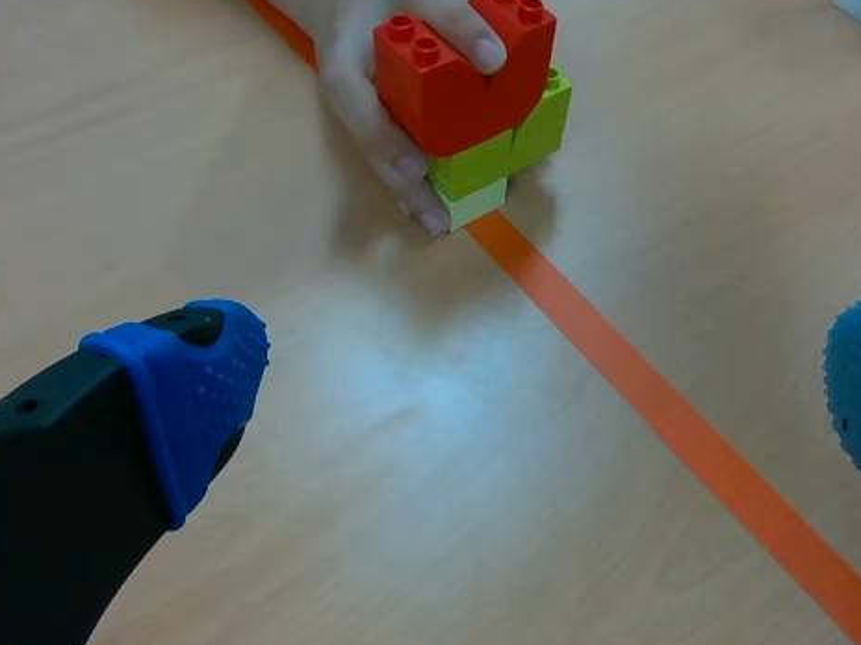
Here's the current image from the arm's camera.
Input: Please work out how wide the reddish studded block near [431, 89] is.
A: 5.6 cm
B: 7.9 cm
C: 11.1 cm
D: 3.9 cm
Output: A
